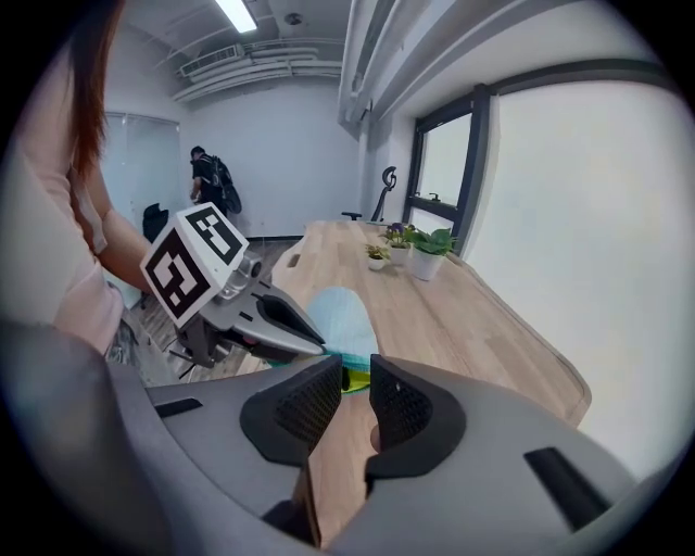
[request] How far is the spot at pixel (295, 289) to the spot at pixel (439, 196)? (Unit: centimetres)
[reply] About 148.0 centimeters.
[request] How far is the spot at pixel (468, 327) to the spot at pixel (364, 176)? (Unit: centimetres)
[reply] About 246.8 centimeters.
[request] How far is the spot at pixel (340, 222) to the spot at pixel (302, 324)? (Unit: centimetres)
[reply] About 109.0 centimeters.
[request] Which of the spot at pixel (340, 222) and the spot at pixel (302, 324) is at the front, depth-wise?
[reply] It's the spot at pixel (302, 324).
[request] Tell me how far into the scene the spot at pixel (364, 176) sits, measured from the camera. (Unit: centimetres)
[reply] Looks like 220.5 centimeters.
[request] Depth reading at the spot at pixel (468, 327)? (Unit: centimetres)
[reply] Roughly 33.5 centimeters from the viewpoint.
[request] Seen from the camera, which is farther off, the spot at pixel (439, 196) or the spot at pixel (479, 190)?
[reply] It would be the spot at pixel (439, 196).
